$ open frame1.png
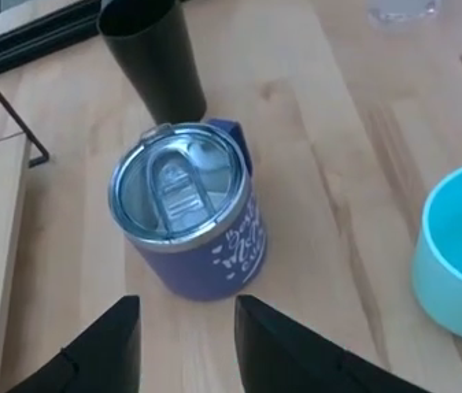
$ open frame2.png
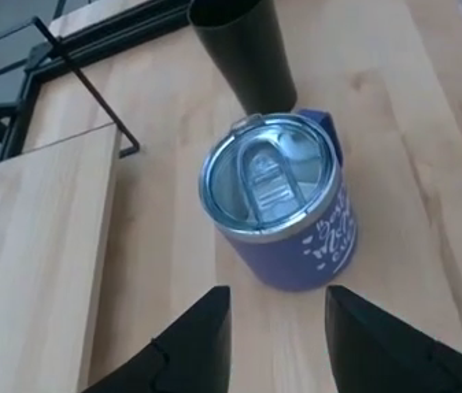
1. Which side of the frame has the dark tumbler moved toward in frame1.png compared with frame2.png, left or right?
left
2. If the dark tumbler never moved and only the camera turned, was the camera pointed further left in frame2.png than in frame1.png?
yes
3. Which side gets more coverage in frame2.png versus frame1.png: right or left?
left
